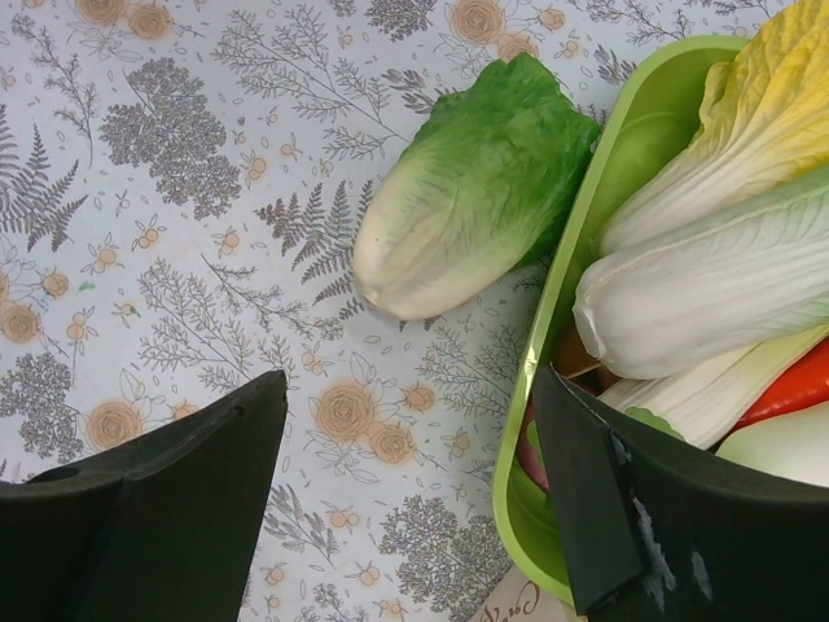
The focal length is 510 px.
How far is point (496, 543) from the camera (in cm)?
37.1
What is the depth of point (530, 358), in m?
0.30
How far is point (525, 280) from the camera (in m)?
0.38
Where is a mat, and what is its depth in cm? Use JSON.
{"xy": [408, 389], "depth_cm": 37.5}
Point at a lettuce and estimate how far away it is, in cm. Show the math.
Pixel: (466, 195)
Opposite edges: (397, 317), (558, 83)
Apparent span = √((558 - 397)² + (317 - 83)²) = 284 px
Physical span ≈ 16.7 cm
Distance = focal length · physical span / apparent span = 510 · 16.7 / 284 = 30.0 cm
